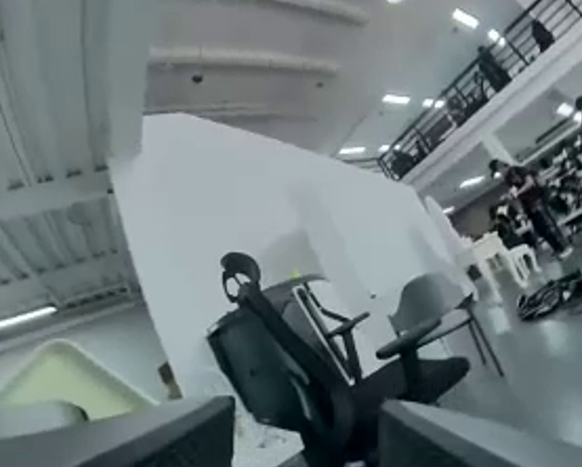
Could you tell me how far apart point (257, 171) and point (354, 196) really are in feet?
Answer:
4.4
Estimate depth: point (465, 346). (in feet)
Answer:
7.6
From where this photo was taken, how far away is point (70, 230) in feet?
Answer:
9.6
